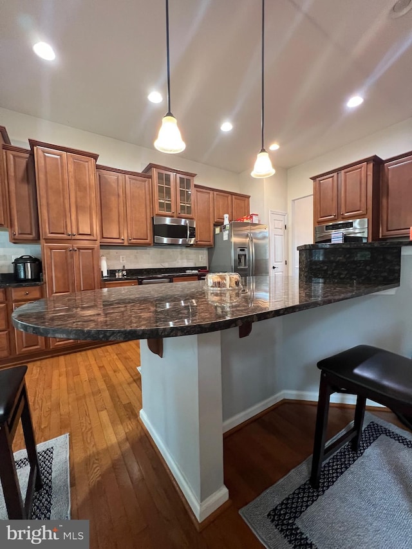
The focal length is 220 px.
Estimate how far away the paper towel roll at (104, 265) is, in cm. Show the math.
Edge pixels: (103, 256), (104, 277)
True span ≈ 31.2 cm
Apparent span = sqrt((104 - 103)^2 + (277 - 256)^2) = 21 px
Distance from the camera = focal length * true span / apparent span = 220 * 31.2 / 21 = 326.9 cm
